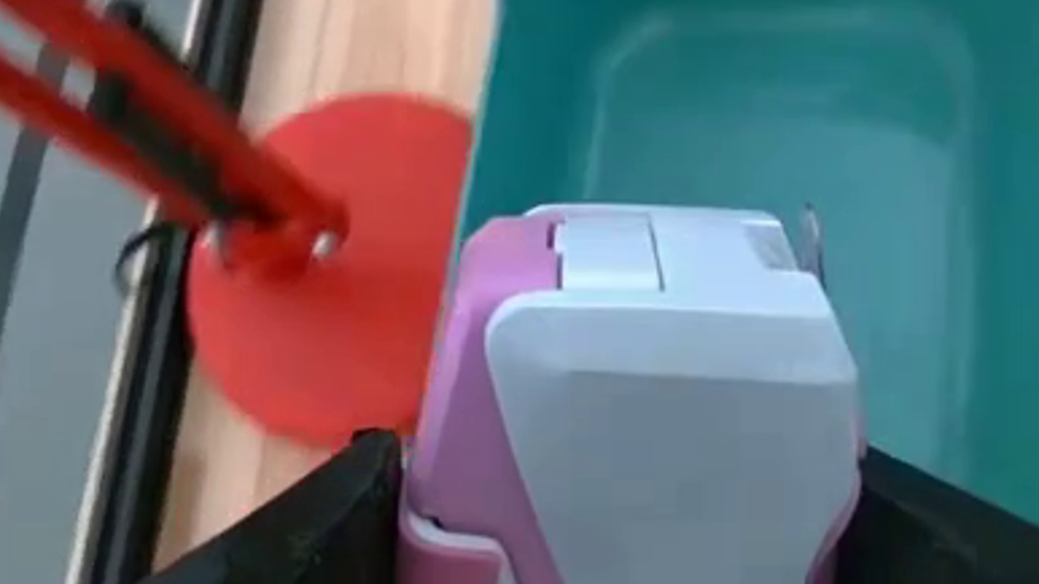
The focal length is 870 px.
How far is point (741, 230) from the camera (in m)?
0.10
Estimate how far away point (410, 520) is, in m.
0.09
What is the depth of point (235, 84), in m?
0.40
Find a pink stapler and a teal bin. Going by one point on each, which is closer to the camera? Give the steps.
Pink stapler: at (636, 475), depth ≈ 8.2 cm
Teal bin: at (857, 25), depth ≈ 33.2 cm
Compare the depths: 8.2 < 33.2
Closer to the camera: pink stapler
